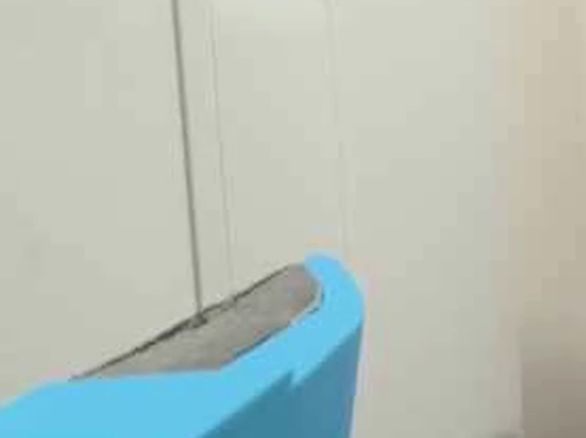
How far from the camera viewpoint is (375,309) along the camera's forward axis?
30.1cm

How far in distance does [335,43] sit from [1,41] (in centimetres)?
10.9

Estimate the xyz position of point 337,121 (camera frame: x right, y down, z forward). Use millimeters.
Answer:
(14, -30, 285)

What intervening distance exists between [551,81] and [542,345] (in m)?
0.108

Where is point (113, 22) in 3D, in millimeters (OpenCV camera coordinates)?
(-46, -51, 230)

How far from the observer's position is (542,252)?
0.390 m

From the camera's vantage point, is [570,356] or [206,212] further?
[570,356]

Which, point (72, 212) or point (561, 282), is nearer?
point (72, 212)

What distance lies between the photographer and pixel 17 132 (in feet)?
0.710

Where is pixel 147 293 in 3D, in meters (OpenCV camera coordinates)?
(-0.039, 0.020, 0.245)

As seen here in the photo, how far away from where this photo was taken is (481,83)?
0.330 metres

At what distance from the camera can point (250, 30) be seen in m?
0.260

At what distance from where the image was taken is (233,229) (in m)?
0.260

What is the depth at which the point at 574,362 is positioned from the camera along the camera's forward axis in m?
0.387

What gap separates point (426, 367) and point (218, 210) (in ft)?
0.345

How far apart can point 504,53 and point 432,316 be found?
9.8 cm

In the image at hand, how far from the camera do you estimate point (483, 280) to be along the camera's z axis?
0.340m

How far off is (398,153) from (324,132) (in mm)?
34

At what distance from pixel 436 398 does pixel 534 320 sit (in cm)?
8.7

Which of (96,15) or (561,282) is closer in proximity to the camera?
(96,15)

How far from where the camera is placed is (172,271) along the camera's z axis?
0.818ft
